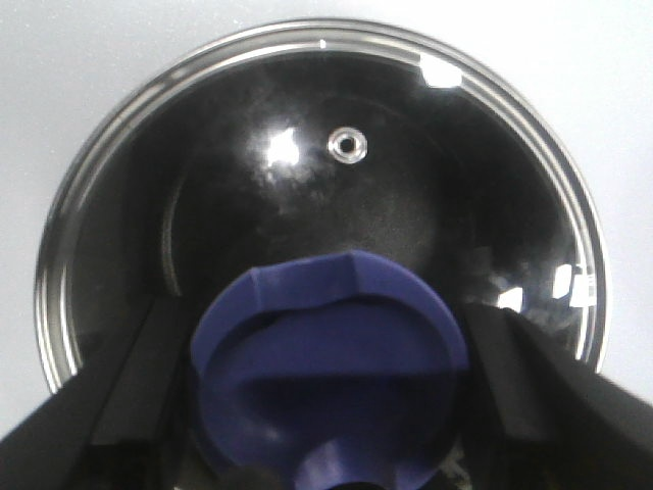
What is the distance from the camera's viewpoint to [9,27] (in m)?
0.225

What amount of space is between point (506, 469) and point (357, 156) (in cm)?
16.4

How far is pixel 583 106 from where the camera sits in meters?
0.235

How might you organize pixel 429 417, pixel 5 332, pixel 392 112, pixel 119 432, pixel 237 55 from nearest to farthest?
pixel 119 432
pixel 429 417
pixel 237 55
pixel 392 112
pixel 5 332

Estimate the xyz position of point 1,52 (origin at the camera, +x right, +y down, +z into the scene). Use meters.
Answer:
(-0.147, -0.076, 0.227)

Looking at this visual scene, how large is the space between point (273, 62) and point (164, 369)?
0.091 meters

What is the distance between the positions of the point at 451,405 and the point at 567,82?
0.188m

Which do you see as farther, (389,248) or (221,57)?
(389,248)

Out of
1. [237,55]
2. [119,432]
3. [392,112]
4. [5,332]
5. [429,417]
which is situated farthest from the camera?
[5,332]

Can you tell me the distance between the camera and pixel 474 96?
0.146 m

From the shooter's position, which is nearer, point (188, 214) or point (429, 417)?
point (429, 417)

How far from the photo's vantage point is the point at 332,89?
8.62 inches

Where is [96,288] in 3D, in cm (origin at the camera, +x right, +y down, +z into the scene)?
(-7.7, 2.2, 16.9)

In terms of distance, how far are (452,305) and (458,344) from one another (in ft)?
0.445

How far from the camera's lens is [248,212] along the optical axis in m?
0.235

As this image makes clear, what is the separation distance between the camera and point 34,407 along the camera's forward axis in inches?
10.04

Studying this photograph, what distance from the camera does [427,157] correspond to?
0.225 metres

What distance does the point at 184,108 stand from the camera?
0.151 m

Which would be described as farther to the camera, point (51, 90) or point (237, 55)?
point (51, 90)

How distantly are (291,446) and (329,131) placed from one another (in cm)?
15.2

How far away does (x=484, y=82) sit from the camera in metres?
0.148

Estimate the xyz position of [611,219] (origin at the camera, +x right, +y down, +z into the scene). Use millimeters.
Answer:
(138, -1, 244)

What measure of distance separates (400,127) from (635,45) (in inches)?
4.57
